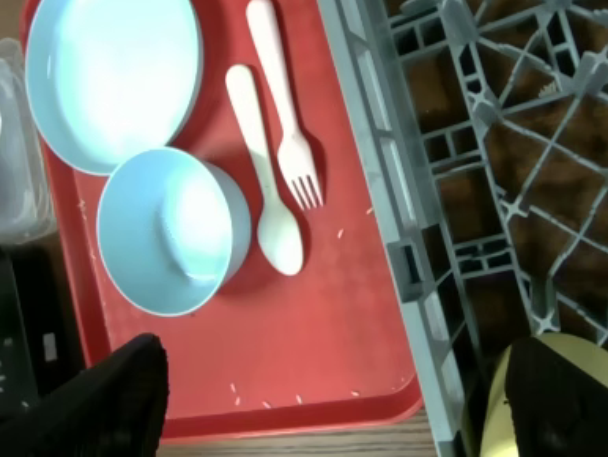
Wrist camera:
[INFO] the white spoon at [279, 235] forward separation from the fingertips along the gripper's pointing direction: 24.2 cm
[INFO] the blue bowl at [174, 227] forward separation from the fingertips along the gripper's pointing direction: 27.9 cm
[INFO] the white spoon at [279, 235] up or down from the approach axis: down
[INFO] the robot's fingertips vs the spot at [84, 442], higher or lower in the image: higher
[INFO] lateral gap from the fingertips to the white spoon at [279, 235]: 4.2 cm to the left
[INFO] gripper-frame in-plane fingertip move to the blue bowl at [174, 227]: 13.0 cm to the left, 13.8 cm down
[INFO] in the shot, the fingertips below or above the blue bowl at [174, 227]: below
